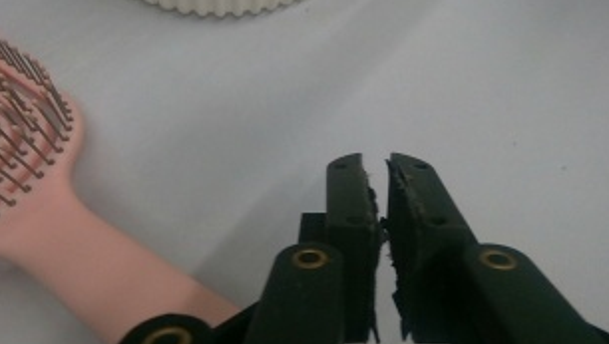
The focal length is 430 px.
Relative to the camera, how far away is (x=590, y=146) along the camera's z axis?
16.9 centimetres

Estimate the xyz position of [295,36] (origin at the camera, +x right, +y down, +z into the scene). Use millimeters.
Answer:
(-4, -57, 183)

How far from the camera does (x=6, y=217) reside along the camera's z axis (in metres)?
0.123

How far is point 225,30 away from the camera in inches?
7.15

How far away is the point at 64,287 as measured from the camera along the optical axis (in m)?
0.114

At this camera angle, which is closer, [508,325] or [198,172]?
[508,325]

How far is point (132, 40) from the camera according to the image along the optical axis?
0.176m

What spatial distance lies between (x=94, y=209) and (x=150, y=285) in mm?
46

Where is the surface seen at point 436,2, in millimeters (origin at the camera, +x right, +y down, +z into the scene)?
(63, -81, 200)

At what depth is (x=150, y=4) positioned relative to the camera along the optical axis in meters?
0.185

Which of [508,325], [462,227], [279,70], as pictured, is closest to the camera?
[508,325]

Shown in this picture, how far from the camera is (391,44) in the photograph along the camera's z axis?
0.185 metres

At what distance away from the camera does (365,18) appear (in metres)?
0.191

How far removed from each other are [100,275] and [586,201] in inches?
6.52

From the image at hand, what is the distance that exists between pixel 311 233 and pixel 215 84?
10.1cm

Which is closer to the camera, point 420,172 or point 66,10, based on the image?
point 420,172

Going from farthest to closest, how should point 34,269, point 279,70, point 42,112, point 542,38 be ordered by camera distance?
point 542,38
point 279,70
point 42,112
point 34,269

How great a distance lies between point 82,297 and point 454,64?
0.160 meters

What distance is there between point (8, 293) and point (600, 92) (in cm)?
23.5

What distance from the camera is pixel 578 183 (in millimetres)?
160

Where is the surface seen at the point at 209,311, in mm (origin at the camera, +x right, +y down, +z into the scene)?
(-19, 29, 91)

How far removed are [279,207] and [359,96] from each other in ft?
0.187
